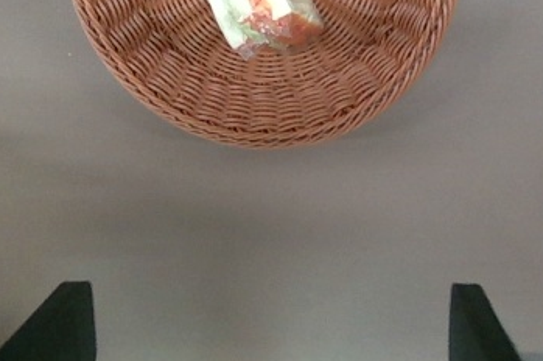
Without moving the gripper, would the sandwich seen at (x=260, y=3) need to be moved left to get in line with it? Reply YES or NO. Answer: NO
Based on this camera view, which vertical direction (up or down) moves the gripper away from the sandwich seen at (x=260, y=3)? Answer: Down
